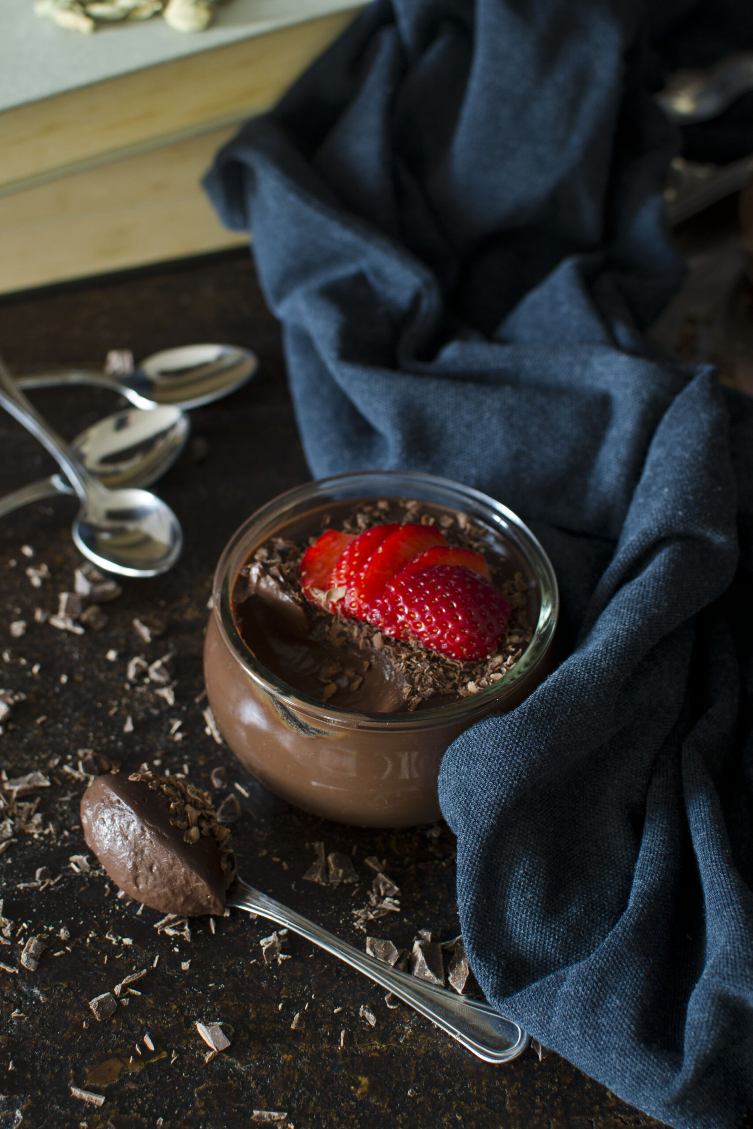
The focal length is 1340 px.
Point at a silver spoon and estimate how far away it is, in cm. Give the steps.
Position in the image: (402, 985)
Edges: (235, 890), (522, 1052)
Apparent span = sqrt((522 - 235)^2 + (1052 - 890)^2) = 330 px
Real span: about 7.7 cm
Distance = focal length * real span / apparent span = 1340 * 7.7 / 330 = 31.3 cm
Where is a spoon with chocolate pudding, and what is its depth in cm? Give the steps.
Position in the image: (203, 871)
Edges: (85, 796), (518, 1053)
Apparent span = sqrt((518 - 85)^2 + (1053 - 796)^2) = 504 px
Real span: about 12.1 cm
Distance = focal length * real span / apparent span = 1340 * 12.1 / 504 = 32.2 cm
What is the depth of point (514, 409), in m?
0.395
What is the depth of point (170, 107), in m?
0.455
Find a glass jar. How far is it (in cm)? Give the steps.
Position in the image: (346, 738)
Edges: (275, 793), (482, 495)
Apparent span = sqrt((482 - 275)^2 + (793 - 495)^2) = 363 px
Real span: about 8.9 cm
Distance = focal length * real span / apparent span = 1340 * 8.9 / 363 = 32.9 cm
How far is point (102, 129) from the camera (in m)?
0.450
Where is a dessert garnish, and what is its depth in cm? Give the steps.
Position in the image: (409, 587)
Edges: (305, 553), (506, 621)
Apparent span = sqrt((506 - 305)^2 + (621 - 553)^2) = 212 px
Real span: about 5.2 cm
Distance = focal length * real span / apparent span = 1340 * 5.2 / 212 = 32.9 cm
